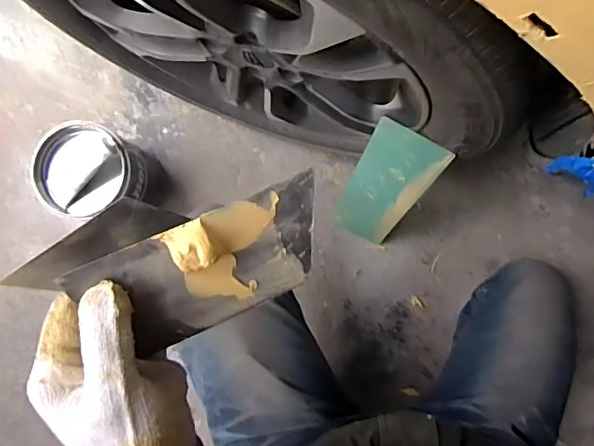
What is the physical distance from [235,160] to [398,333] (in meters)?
0.439

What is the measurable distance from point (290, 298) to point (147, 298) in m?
0.356

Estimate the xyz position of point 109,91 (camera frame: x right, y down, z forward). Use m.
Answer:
(-0.349, -0.246, 0.912)

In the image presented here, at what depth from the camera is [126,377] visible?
9.69 inches

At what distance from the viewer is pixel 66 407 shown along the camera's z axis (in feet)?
0.814

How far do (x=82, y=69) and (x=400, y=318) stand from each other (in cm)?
74.6

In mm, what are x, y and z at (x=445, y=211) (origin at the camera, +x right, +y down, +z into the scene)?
(274, -21, 856)

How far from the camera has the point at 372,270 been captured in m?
0.849

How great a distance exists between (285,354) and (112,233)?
0.354 m

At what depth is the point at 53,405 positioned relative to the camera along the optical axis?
0.249 metres

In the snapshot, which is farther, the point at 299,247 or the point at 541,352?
the point at 541,352

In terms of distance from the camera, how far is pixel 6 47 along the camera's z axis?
0.914 metres

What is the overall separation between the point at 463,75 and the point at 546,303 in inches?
16.60

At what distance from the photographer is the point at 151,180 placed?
0.879 m

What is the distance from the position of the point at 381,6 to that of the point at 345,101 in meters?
0.261

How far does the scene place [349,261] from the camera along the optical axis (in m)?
0.853

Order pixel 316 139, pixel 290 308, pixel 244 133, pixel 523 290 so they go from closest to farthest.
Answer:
pixel 290 308
pixel 523 290
pixel 316 139
pixel 244 133

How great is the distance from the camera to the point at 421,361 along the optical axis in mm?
836

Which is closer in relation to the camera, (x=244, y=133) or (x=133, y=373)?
(x=133, y=373)

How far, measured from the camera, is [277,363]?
0.549 meters

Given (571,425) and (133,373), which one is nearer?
(133,373)

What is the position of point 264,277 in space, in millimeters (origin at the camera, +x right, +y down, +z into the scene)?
(-19, 33, 283)

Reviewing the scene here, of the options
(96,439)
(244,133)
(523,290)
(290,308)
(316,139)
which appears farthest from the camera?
(244,133)
